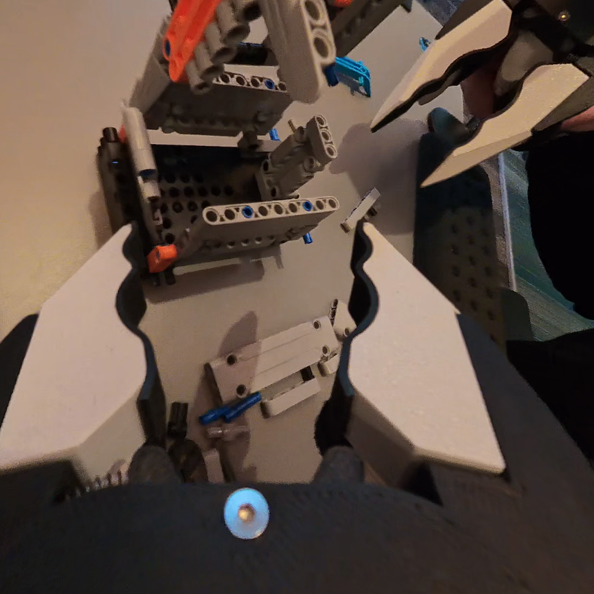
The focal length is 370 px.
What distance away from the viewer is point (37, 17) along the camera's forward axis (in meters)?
0.169

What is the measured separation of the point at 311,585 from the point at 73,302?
7.6 centimetres

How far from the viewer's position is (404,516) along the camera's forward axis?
55 millimetres

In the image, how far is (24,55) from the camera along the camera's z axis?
0.162 metres

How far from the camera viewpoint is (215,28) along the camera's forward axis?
0.094 m

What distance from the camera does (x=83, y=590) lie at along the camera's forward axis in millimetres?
43

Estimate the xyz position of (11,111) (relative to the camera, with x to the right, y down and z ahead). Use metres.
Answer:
(-0.143, -0.093, 0.155)

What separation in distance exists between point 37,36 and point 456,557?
0.264m

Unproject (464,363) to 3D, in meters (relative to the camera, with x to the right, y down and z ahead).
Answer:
(0.033, 0.013, 0.083)

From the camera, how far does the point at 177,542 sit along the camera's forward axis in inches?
1.90

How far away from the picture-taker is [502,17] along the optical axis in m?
0.226

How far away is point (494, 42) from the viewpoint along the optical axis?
22.8cm

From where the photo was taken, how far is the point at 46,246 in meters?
0.155

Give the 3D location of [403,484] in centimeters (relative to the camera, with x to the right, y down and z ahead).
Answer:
(1.7, 3.2, 7.1)
